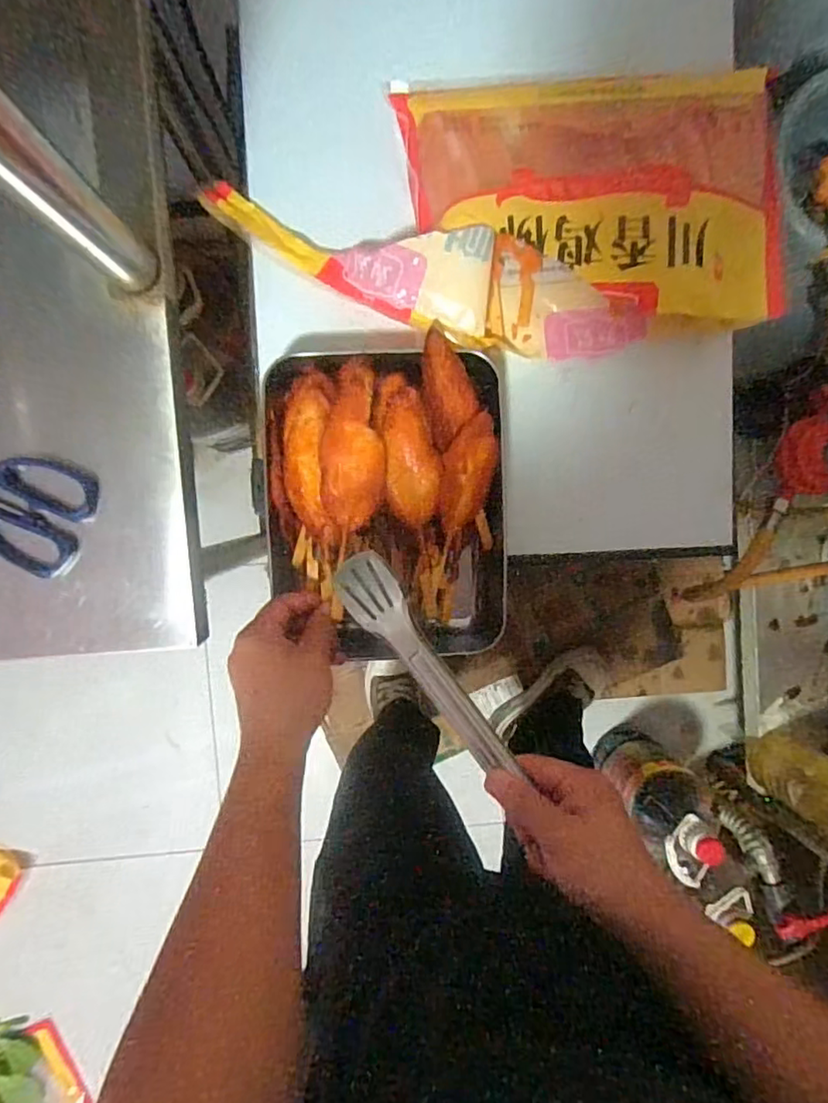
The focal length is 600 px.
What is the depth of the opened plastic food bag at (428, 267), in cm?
50.9
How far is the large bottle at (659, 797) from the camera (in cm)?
111.4
